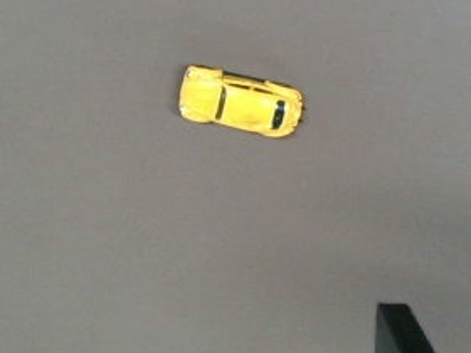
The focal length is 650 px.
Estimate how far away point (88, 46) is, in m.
0.581
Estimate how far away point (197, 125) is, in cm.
58.9
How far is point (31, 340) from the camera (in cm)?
62.8
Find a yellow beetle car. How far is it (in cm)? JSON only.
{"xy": [259, 106], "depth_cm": 55.1}
